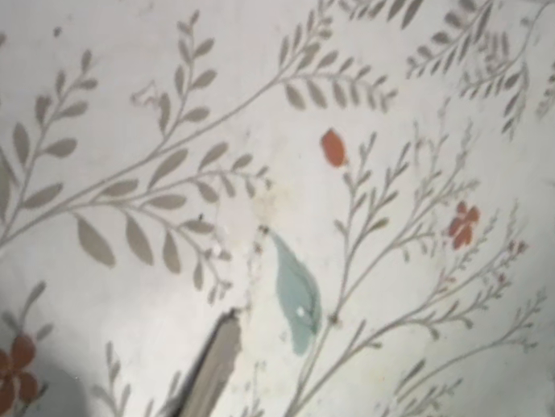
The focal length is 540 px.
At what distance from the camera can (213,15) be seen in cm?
10.2

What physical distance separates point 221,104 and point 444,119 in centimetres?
7.8

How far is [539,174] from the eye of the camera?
21.1cm

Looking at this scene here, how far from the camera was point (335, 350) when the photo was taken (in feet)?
0.48

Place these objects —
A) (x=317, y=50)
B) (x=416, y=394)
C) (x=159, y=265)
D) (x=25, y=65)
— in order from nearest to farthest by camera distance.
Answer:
1. (x=25, y=65)
2. (x=159, y=265)
3. (x=317, y=50)
4. (x=416, y=394)

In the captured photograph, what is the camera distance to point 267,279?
4.92 inches

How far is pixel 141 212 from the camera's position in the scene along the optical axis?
97mm

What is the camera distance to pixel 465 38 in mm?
165

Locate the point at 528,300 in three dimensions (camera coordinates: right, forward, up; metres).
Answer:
(0.080, 0.221, -0.029)

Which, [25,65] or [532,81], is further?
[532,81]

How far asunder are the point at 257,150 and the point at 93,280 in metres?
0.04

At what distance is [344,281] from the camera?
0.15m

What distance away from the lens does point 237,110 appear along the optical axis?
110 millimetres

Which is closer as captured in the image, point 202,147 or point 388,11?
point 202,147

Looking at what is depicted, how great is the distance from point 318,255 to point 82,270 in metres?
0.06

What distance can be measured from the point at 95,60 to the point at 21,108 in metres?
0.01

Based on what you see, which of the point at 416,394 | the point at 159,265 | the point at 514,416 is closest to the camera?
the point at 159,265

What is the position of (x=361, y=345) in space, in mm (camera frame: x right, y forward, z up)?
(19, 155, -33)

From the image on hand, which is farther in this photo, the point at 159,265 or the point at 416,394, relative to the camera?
the point at 416,394

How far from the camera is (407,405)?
17.7 cm

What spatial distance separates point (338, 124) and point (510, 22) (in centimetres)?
7.6

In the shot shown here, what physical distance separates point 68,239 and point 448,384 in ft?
0.46

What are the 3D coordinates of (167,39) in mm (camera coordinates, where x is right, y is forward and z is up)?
(-20, 95, 28)
